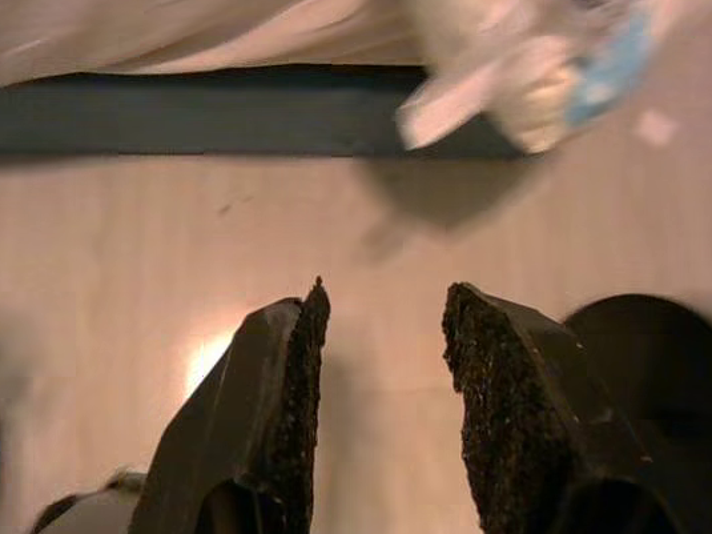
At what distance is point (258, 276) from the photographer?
0.627m

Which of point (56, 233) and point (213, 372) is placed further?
point (56, 233)

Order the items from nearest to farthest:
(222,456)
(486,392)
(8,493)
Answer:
(222,456) → (486,392) → (8,493)

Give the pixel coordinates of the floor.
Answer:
(598, 217)

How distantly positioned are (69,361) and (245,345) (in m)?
0.618

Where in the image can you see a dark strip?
(145, 111)

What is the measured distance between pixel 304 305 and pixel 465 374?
0.109 ft

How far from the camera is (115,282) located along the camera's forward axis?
0.616 m

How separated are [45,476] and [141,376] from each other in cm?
15.2

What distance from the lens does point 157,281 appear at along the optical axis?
0.619 m

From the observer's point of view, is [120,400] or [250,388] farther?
[120,400]

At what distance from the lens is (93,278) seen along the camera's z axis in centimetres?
61.6

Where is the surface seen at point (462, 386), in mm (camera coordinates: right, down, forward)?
(19, 22, 100)

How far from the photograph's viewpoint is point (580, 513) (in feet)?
0.200

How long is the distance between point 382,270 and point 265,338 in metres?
0.568

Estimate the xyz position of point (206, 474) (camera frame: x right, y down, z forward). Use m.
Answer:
(-0.017, 0.024, 0.061)

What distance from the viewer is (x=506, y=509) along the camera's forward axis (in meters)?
0.075

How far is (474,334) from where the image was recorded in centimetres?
9.3

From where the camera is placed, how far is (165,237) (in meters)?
0.627
